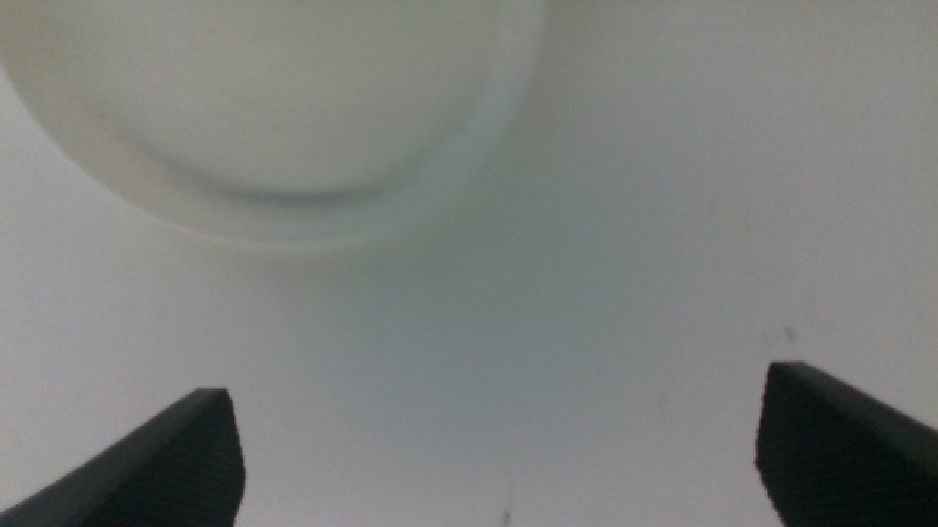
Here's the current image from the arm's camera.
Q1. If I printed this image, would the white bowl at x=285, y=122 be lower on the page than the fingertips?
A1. no

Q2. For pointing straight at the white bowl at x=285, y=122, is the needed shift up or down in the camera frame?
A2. up

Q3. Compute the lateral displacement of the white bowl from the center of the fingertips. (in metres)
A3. left 0.070m

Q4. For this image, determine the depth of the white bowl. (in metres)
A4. 0.239m

